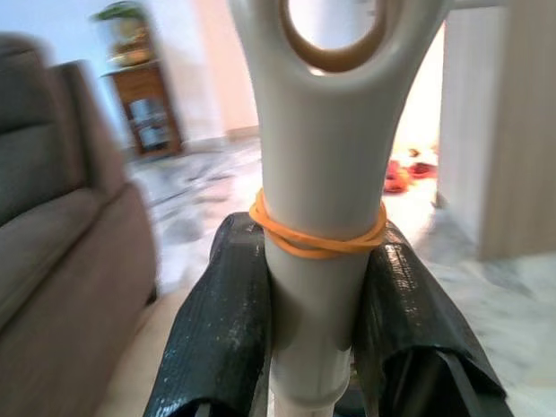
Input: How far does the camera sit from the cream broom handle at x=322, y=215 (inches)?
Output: 2.3 in
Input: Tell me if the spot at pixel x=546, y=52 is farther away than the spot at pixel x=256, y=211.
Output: yes
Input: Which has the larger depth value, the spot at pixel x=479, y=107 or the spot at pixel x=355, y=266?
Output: the spot at pixel x=479, y=107
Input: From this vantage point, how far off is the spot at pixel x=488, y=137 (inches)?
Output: 41.8 in
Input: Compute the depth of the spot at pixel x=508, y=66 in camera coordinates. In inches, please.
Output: 36.8 in
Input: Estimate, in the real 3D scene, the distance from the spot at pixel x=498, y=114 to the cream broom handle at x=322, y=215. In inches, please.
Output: 44.9 in
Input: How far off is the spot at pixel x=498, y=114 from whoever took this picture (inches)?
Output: 39.2 in
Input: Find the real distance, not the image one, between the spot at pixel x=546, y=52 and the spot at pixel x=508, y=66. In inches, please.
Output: 3.6 in
